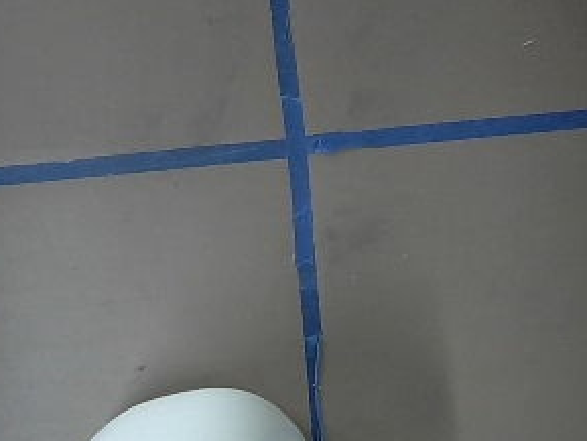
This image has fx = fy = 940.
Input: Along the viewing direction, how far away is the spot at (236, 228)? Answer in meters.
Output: 0.495
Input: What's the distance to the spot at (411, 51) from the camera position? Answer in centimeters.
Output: 48.2
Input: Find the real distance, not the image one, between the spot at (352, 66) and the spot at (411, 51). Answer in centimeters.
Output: 3.1
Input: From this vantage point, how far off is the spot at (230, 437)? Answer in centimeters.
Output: 41.3
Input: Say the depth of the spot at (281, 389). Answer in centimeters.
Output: 50.6
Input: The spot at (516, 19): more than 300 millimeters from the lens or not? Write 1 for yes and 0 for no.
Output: 1
